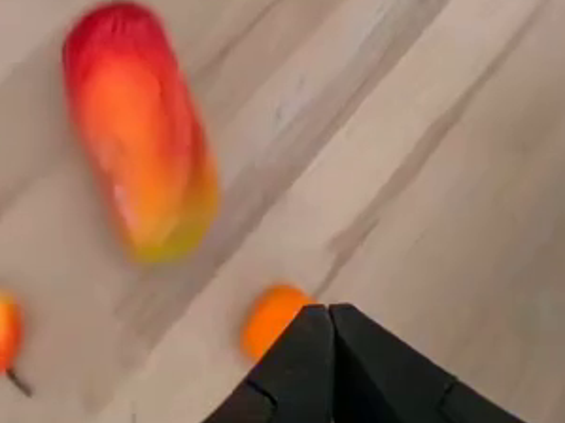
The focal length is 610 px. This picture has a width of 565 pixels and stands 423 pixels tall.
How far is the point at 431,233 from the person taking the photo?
0.331m

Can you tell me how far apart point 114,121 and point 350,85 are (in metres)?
0.140

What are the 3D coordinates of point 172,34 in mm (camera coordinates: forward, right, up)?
(316, -57, 91)

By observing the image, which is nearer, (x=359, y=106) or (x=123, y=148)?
(x=123, y=148)

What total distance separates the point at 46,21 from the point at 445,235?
234 mm

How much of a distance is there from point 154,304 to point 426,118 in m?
0.180

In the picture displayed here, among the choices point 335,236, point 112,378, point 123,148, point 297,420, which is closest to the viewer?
point 297,420

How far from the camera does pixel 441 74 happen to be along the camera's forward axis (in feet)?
1.148

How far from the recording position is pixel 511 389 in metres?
0.325

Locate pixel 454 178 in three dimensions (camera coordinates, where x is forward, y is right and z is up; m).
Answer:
(0.340, 0.095, 0.018)

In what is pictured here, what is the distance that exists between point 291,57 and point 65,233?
149 mm

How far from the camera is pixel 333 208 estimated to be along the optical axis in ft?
1.050

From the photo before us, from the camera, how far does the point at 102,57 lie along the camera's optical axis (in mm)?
255

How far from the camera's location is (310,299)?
0.309 metres

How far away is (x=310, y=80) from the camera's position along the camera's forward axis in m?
0.330

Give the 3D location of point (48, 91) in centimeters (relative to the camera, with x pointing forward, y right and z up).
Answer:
(29.4, -11.4, 5.8)

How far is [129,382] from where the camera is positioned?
279 mm

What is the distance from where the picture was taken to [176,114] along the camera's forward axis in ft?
0.842

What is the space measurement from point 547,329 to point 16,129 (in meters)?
0.296

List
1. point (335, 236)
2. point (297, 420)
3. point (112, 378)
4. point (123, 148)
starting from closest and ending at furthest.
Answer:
point (297, 420)
point (123, 148)
point (112, 378)
point (335, 236)

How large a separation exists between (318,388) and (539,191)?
31.6 cm

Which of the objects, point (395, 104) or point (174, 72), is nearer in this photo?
point (174, 72)
